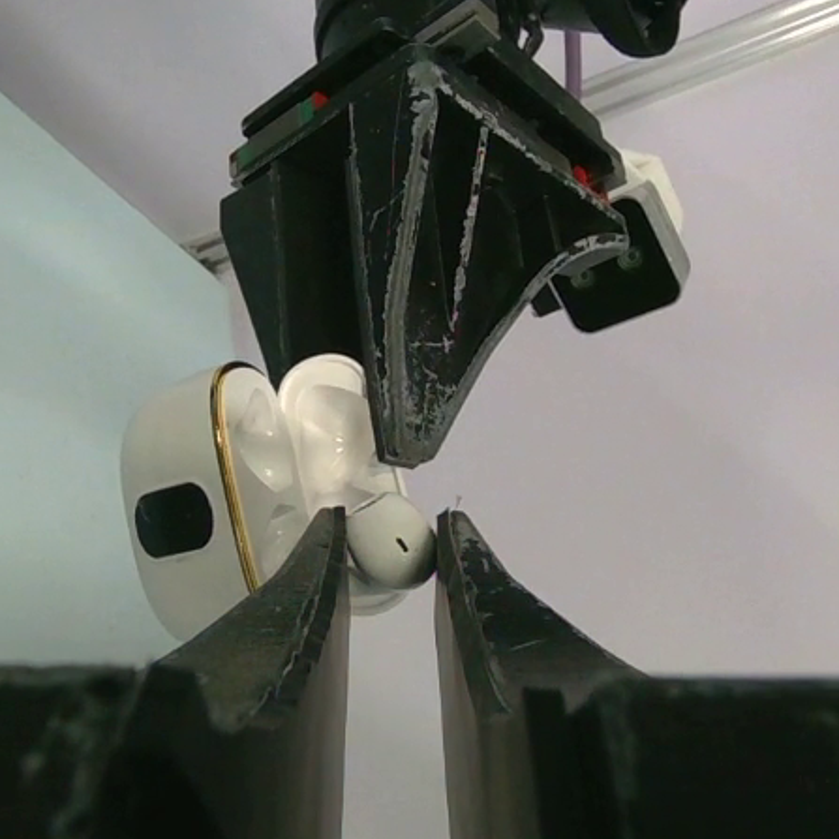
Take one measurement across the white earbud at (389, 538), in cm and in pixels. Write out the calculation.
True size ≈ 1.7 cm
Opposite edges: (370, 500), (414, 587)
Size in the image = √((414 − 370)² + (587 − 500)²) = 97 px
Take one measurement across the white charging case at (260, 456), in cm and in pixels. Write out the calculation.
True size ≈ 5.3 cm
Opposite edges: (133, 543), (364, 386)
Size in the image = √((364 − 133)² + (543 − 386)²) = 279 px
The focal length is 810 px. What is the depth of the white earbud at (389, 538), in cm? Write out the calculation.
Depth = focal length × true size / size in the image = 810 × 1.7 / 97 = 14.2 cm
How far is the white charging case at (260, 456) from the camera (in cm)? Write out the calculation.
Depth = focal length × true size / size in the image = 810 × 5.3 / 279 = 15.4 cm
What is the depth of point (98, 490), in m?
0.558
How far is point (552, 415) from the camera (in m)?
0.687
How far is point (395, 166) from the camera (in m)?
0.165
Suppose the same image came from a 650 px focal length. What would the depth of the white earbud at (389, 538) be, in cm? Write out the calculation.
Depth = focal length × true size / size in the image = 650 × 1.7 / 97 = 11.4 cm
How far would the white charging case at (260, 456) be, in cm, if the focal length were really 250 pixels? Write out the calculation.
Depth = focal length × true size / size in the image = 250 × 5.3 / 279 = 4.7 cm
